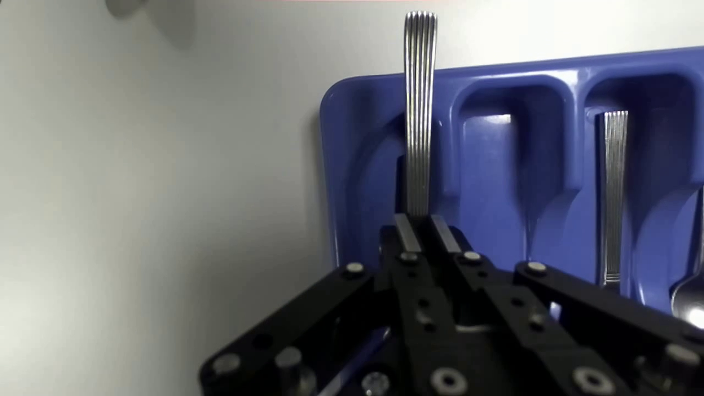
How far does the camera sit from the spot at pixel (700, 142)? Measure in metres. about 0.206 m
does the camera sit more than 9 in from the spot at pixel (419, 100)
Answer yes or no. no
